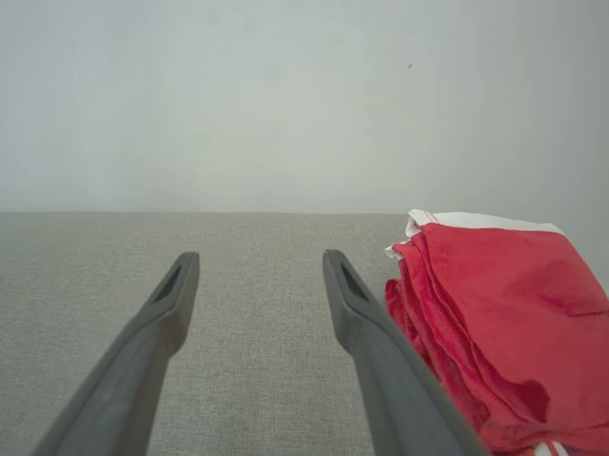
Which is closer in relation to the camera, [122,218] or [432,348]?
[432,348]

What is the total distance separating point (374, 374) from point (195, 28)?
0.589m

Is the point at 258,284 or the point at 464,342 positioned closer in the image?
the point at 464,342

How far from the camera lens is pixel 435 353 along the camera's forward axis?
203 mm

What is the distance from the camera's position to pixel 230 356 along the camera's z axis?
0.755ft

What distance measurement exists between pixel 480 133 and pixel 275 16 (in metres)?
0.403

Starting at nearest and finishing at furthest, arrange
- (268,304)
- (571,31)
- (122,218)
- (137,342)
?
1. (137,342)
2. (268,304)
3. (122,218)
4. (571,31)

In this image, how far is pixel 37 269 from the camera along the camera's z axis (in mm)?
302

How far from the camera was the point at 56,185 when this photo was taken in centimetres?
60.5

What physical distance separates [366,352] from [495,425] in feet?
0.476

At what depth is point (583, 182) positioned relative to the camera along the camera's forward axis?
635mm

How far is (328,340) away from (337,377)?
0.034 meters

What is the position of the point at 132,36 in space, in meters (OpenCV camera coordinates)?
(-0.283, -0.317, 0.497)

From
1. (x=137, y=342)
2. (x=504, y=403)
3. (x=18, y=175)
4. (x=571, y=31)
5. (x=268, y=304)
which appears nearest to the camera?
(x=137, y=342)

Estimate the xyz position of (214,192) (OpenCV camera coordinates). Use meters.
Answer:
(-0.185, -0.073, 0.627)

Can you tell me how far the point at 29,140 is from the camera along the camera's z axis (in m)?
0.561

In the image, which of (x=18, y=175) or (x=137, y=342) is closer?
(x=137, y=342)

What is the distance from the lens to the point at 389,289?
0.294 m

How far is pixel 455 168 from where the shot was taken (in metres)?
0.619

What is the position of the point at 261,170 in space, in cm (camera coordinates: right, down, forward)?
(-8.5, -11.3, 61.0)

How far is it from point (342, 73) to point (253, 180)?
24.4cm

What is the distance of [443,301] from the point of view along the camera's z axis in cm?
21.1

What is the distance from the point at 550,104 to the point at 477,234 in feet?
1.585
